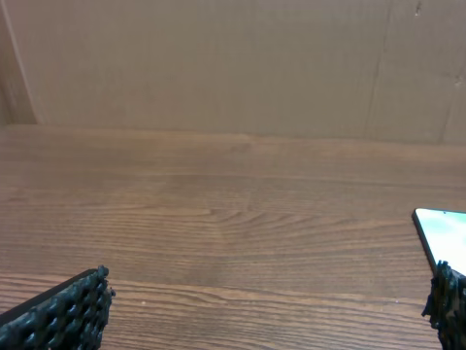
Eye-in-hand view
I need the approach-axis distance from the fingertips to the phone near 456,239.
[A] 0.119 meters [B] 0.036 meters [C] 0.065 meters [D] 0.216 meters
[D] 0.216 meters
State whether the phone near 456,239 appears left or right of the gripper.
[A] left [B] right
[B] right
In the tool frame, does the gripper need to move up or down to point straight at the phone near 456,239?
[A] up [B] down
[B] down
